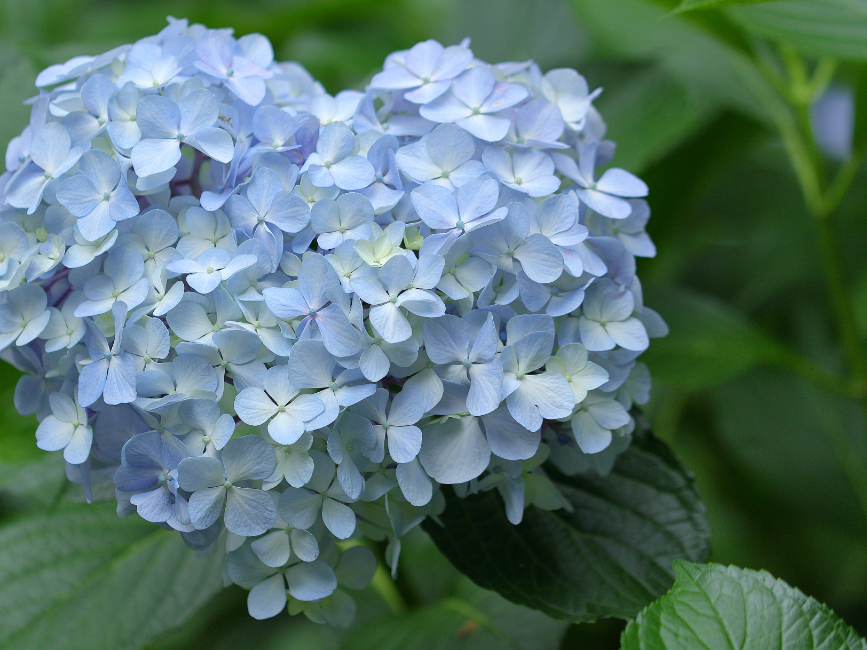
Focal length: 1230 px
Comparing how far the spot at x=351, y=474 and the green leaf at x=584, y=538 are from the camera, the farther is the green leaf at x=584, y=538.
From where the picture was taken, the spot at x=108, y=442 is about 25.5 cm away.
Measured from the camera, the spot at x=485, y=335 is 24.2 cm away.
The spot at x=18, y=305 has a depth from the camera of 26.1 cm.
